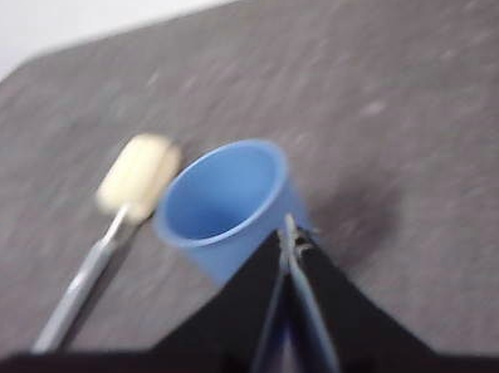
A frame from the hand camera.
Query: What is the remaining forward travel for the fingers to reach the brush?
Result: ~33.4 centimetres
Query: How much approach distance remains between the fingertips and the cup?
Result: ~22.4 centimetres
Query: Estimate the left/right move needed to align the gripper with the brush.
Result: left: 14.7 centimetres
